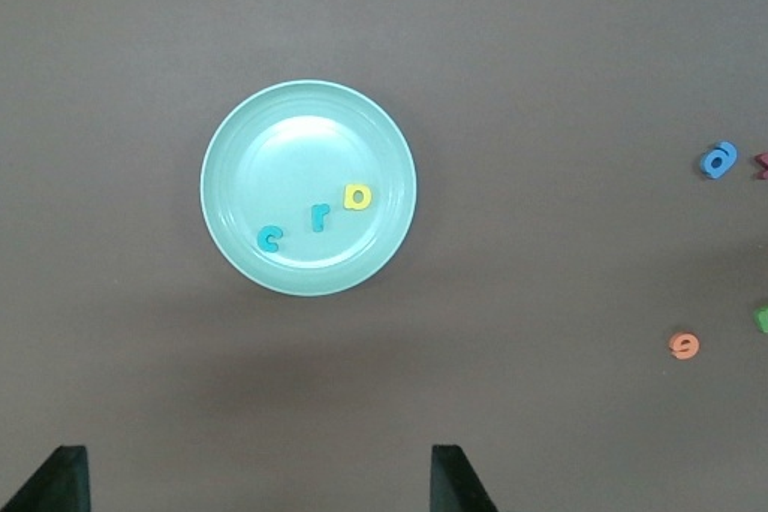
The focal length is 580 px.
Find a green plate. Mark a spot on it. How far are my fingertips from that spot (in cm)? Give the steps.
Where the fingertips would meet: pixel (261, 457), depth ≈ 16.4 cm
Green plate: pixel (294, 142), depth ≈ 54.4 cm
Forward = object depth - fingertip depth = 54.4 - 16.4 = 38.0 cm
Right of the fingertips ≈ 0.7 cm
Down from the fingertips ≈ -15.2 cm
Total distance = √(forward² + right² + down²) = √(38.0² + 0.7² + (-15.2)²) = 40.9 cm
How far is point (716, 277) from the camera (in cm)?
56.7
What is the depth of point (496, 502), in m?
0.596
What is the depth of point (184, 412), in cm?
58.3
